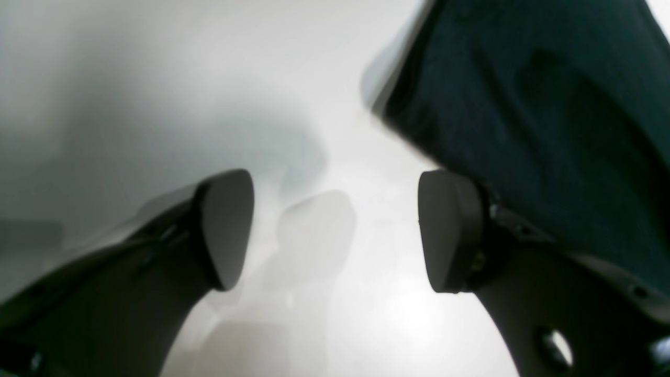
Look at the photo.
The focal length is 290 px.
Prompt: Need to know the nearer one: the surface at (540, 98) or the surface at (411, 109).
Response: The surface at (411, 109)

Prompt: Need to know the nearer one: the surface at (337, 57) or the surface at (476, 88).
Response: The surface at (337, 57)

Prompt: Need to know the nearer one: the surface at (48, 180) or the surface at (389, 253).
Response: The surface at (48, 180)

